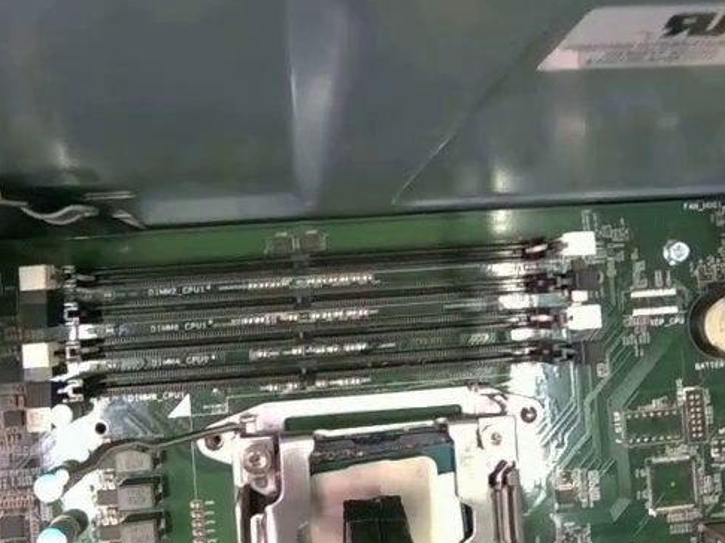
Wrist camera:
Can you tell how far the small silvery-grey square cpu at 331,490 is from the camera in centimeters?
Estimated at 16.4 cm.
How much distance lies between the surface at 515,515 and the surface at 137,273, point to point in centimeters?
About 13.0 cm, straight-line.
Of the two, the surface at 376,145 and the surface at 137,273, which is closest to the camera?
The surface at 376,145.
